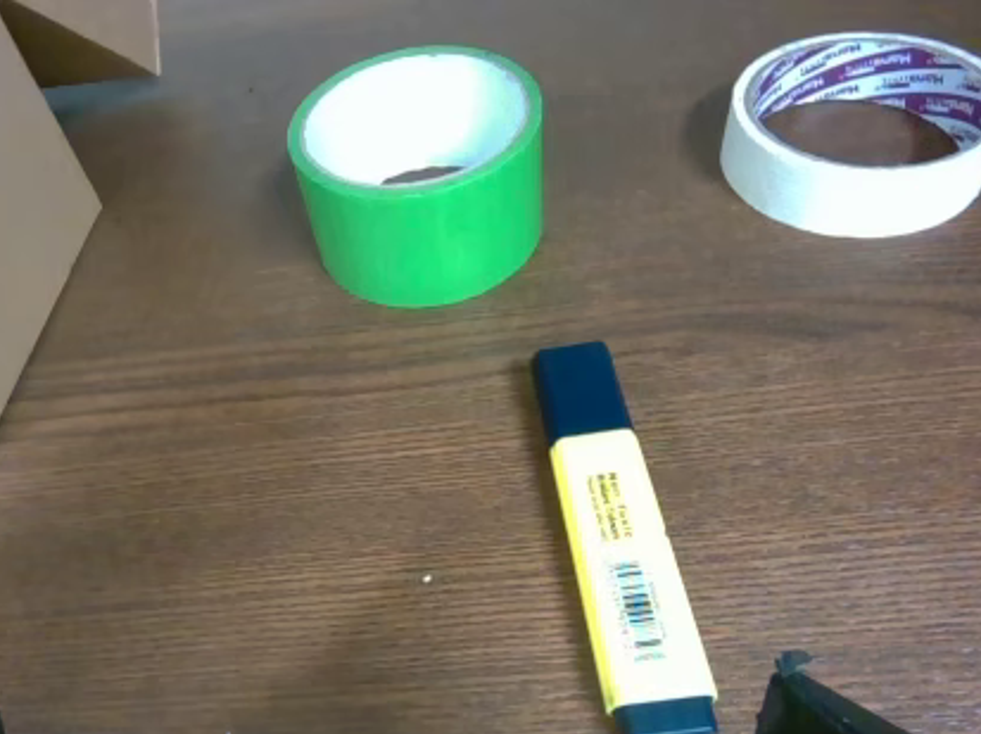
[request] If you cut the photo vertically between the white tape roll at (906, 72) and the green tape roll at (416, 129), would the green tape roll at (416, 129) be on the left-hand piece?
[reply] Yes.
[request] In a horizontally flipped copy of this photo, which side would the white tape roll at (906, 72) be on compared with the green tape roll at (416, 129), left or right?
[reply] Left.
